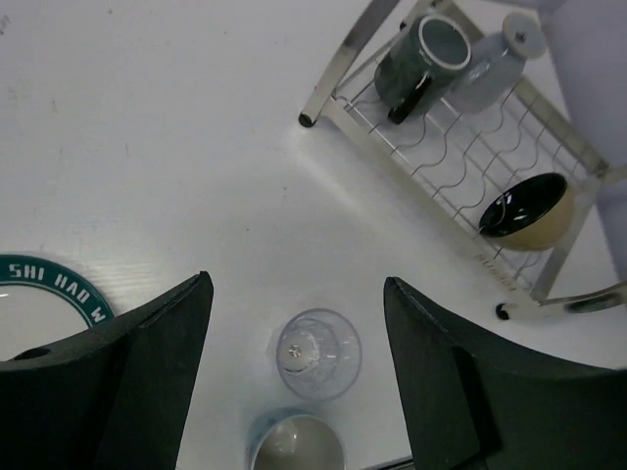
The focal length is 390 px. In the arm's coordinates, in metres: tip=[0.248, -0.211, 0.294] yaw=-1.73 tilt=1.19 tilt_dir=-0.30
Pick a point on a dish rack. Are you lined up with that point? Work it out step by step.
Dish rack: at (456, 161)
Where the gripper would land if lowered straight down: (219, 323)
Error right in the picture ≈ 0.292 m
Error up in the picture ≈ 0.222 m
Picture right, in the arm's axes = (cos(yaw), sin(yaw)) = (cos(-1.73), sin(-1.73)) = (-0.159, -0.987)
Picture up, in the arm's axes = (-sin(yaw), cos(yaw)) = (0.987, -0.159)
Move = error right * picture right + error up * picture up = 0.292 * (-0.159, -0.987) + 0.222 * (0.987, -0.159) = (0.173, -0.324) m
New position = tip + move = (0.248, -0.211) + (0.173, -0.324) = (0.421, -0.535) m
Distance to move = sqrt(0.173^2 + (-0.324)^2) = 0.367 m
Lined up (within 0.02 m)? 0.367 >= 0.02, so no
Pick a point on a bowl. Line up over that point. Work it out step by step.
Bowl: at (534, 200)
Where the gripper would land if lowered straight down: (219, 323)
Error right in the picture ≈ 0.367 m
Error up in the picture ≈ 0.158 m
Picture right, in the arm's axes = (cos(yaw), sin(yaw)) = (cos(-1.73), sin(-1.73)) = (-0.159, -0.987)
Picture up, in the arm's axes = (-sin(yaw), cos(yaw)) = (0.987, -0.159)
Move = error right * picture right + error up * picture up = 0.367 * (-0.159, -0.987) + 0.158 * (0.987, -0.159) = (0.098, -0.387) m
New position = tip + move = (0.248, -0.211) + (0.098, -0.387) = (0.346, -0.598) m
Distance to move = sqrt(0.098^2 + (-0.387)^2) = 0.399 m
Lined up already (within 0.02 m)? 0.399 >= 0.02, so no
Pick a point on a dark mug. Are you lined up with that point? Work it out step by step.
Dark mug: at (423, 64)
Where the gripper would land if lowered straight down: (219, 323)
Error right in the picture ≈ 0.187 m
Error up in the picture ≈ 0.281 m
Picture right, in the arm's axes = (cos(yaw), sin(yaw)) = (cos(-1.73), sin(-1.73)) = (-0.159, -0.987)
Picture up, in the arm's axes = (-sin(yaw), cos(yaw)) = (0.987, -0.159)
Move = error right * picture right + error up * picture up = 0.187 * (-0.159, -0.987) + 0.281 * (0.987, -0.159) = (0.248, -0.229) m
New position = tip + move = (0.248, -0.211) + (0.248, -0.229) = (0.496, -0.440) m
Distance to move = sqrt(0.248^2 + (-0.229)^2) = 0.338 m
Lined up (within 0.02 m)? 0.338 >= 0.02, so no
